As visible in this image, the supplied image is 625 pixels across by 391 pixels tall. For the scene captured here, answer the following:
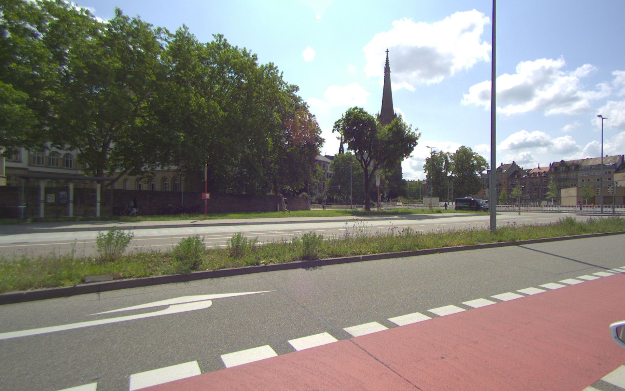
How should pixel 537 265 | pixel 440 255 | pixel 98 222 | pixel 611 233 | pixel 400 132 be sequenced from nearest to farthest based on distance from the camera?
pixel 537 265, pixel 440 255, pixel 611 233, pixel 98 222, pixel 400 132

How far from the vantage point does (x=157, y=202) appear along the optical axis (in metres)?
31.5

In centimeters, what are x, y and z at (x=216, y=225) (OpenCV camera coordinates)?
(-553, 149, 1807)

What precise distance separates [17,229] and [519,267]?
19.6 m

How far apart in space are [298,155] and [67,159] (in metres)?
44.2

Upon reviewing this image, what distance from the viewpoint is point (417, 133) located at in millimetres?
33283

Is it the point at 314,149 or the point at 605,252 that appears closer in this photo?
the point at 605,252

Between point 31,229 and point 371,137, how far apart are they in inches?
1100

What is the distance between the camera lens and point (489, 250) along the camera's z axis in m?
9.21

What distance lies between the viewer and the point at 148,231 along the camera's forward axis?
588 inches

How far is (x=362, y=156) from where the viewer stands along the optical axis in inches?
1399

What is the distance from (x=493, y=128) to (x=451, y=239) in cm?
504

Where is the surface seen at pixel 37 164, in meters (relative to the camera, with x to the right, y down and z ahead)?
(-46.21, -5.42, 53.49)

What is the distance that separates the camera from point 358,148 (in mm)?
35033

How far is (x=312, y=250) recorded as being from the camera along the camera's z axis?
718 cm

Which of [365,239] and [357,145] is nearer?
[365,239]

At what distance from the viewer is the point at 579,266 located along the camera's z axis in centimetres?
715

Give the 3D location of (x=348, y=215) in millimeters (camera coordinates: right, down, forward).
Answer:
(2611, 1295, 24664)

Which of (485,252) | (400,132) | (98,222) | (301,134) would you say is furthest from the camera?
(301,134)

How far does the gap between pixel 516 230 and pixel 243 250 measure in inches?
396

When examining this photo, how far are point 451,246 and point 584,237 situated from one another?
23.1ft

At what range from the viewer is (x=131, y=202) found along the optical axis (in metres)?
27.4

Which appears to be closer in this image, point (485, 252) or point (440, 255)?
point (440, 255)
